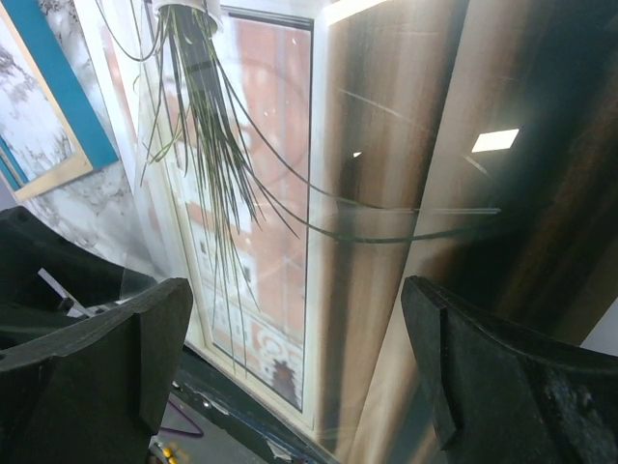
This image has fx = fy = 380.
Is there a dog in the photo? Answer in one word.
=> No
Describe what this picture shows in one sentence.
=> Two dark gripper fingers reach toward a clear, reflective surface, with a window, long thin green leaves and brown and beige vertical bands in view.
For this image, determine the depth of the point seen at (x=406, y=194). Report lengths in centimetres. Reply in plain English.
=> About 13.9 cm from the camera.
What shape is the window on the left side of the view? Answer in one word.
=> Rectangular
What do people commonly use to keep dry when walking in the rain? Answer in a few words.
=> An umbrella or raincoat
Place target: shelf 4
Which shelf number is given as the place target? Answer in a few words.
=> Shelf 4
